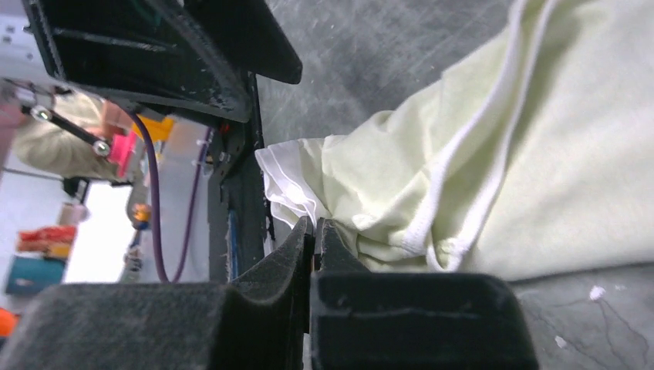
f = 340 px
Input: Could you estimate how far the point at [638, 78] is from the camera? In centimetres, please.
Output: 9
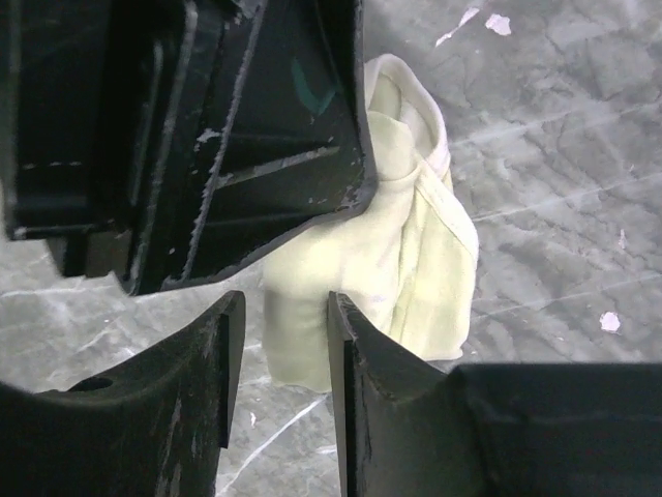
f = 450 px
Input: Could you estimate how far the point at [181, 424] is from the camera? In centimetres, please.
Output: 8
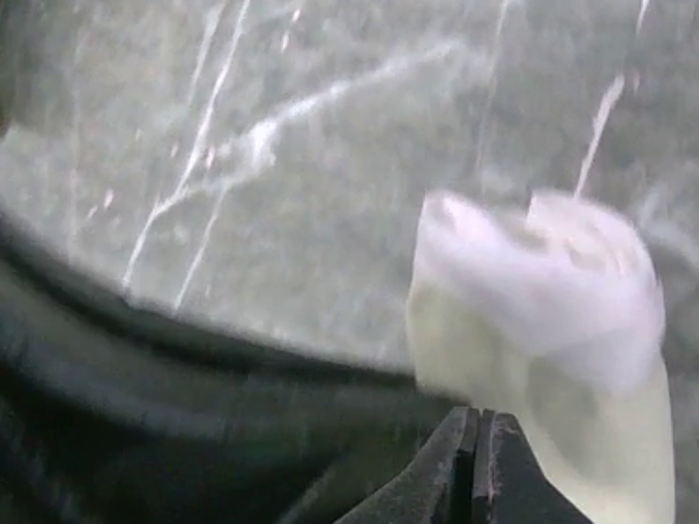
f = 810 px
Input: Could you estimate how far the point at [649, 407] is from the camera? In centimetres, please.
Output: 16
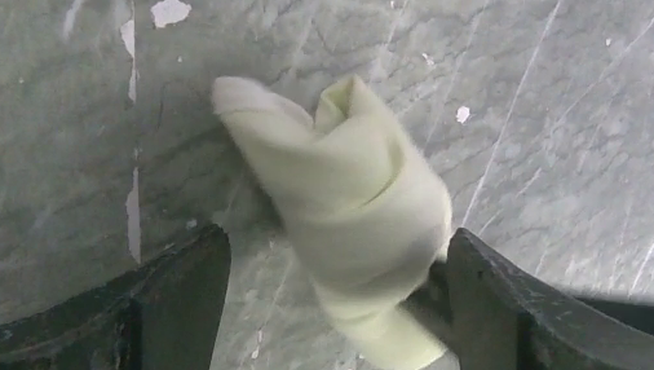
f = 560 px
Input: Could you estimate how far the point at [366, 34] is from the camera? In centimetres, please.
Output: 16
